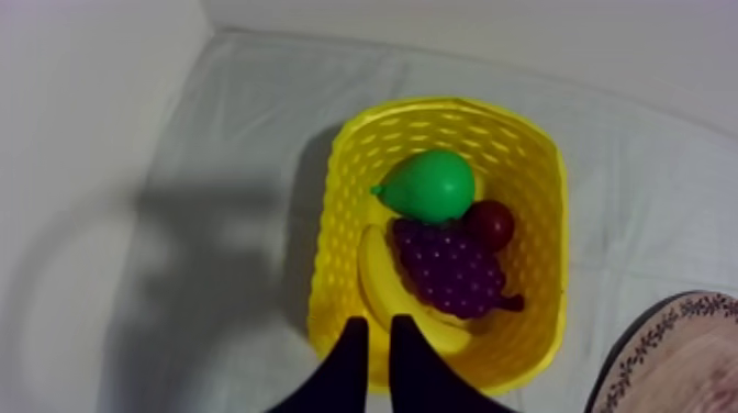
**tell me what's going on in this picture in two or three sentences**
a yellow basket sits on a pale, slightly wrinkled surface, holding a banana, a bunch of purple grapes, a green pear-shaped item and a small dark red round one. the dark tips of a gripper poke in from the bottom edge. part of a round object with a patterned rim shows in the lower right corner, and there's a soft shadow on the left.

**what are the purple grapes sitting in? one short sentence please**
the grapes are in a yellow basket.

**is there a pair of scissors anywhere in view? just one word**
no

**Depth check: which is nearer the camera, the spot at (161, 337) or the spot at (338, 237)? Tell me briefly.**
That's the spot at (338, 237).

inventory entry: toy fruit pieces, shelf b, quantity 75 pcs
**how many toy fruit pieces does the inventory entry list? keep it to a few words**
75 pcs

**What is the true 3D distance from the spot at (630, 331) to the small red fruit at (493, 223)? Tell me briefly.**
Somewhere around 20.9 cm.

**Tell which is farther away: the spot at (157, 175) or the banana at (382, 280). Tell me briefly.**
Looks like the spot at (157, 175).

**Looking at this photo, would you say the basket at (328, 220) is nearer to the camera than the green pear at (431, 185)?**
yes

